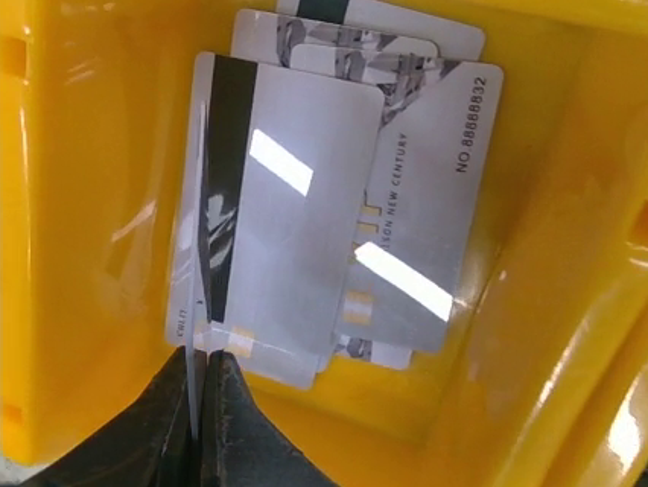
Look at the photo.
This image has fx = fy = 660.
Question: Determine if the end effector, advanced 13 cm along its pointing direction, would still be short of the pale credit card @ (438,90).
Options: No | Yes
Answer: No

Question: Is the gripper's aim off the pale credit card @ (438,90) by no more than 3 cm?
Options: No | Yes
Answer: No

